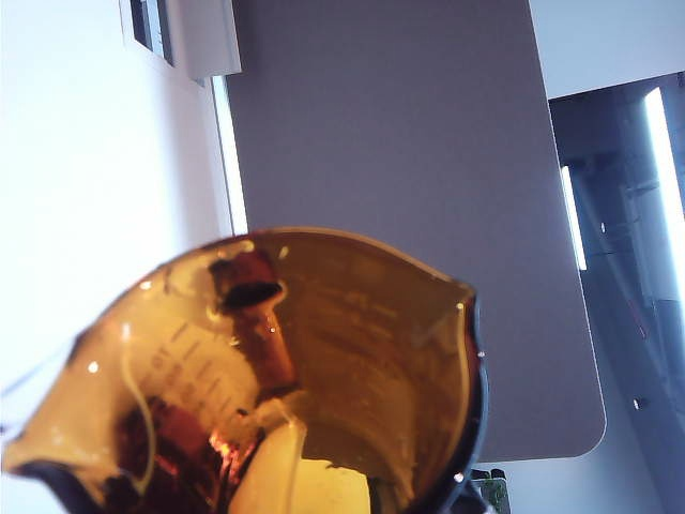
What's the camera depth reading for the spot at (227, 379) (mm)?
99 mm

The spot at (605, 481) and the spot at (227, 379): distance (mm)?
4231 mm

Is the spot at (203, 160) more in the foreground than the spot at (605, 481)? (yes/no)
Yes

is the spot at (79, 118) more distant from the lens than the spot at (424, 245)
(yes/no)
No

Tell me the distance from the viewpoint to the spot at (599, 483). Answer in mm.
3533 mm

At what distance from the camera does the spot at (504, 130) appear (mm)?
445 mm

